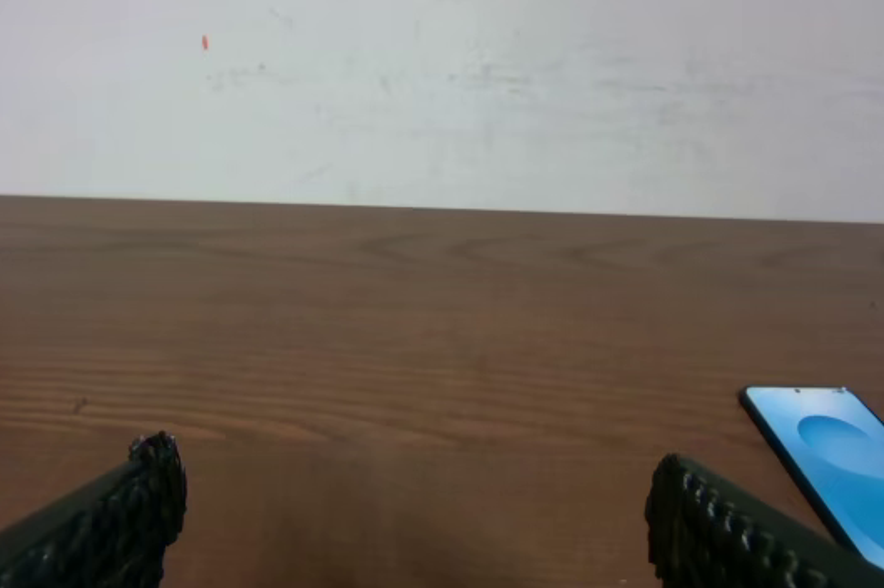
(1) For a student exercise: find the displacement, in the gripper frame, from the fingertips to the phone.
[a] 24.5 centimeters to the right, then 15.0 centimeters up, then 14.1 centimeters forward
[b] 24.5 centimeters to the left, then 15.0 centimeters up, then 14.1 centimeters forward
[c] 24.5 centimeters to the right, then 15.0 centimeters down, then 14.1 centimeters forward
[d] 24.5 centimeters to the left, then 15.0 centimeters down, then 14.1 centimeters forward
Solution: [c] 24.5 centimeters to the right, then 15.0 centimeters down, then 14.1 centimeters forward
